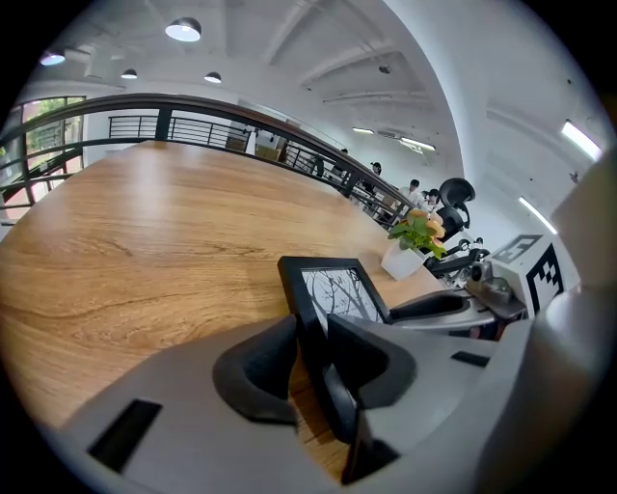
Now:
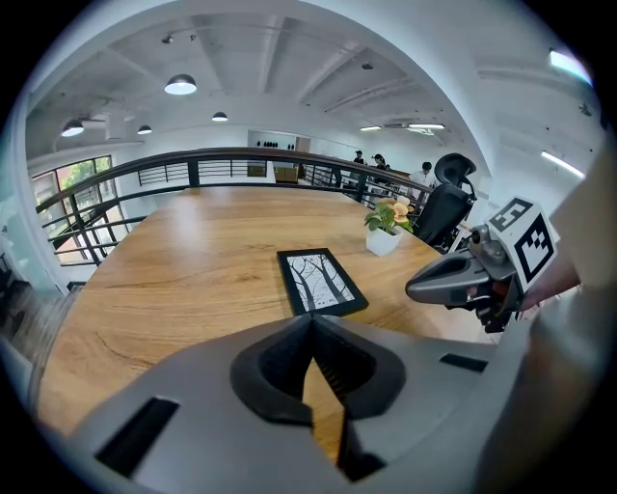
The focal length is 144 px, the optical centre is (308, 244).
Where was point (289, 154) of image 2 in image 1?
[282, 126]
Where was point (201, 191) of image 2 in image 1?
[165, 146]
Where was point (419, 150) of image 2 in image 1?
[404, 164]
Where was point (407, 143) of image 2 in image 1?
[393, 154]
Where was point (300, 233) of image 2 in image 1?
[300, 232]
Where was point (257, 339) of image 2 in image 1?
on the gripper
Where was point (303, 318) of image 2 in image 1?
on the gripper
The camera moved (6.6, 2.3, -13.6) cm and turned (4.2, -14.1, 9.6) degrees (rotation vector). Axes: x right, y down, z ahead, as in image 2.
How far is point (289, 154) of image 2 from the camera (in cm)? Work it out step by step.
Match in image 1: (282, 126)
Lens distortion: too large to triangulate
Depth by eye ≈ 84.4 cm
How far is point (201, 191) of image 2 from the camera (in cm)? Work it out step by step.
Match in image 1: (165, 146)
Lens distortion: too large to triangulate
Depth by eye ≈ 61.3 cm
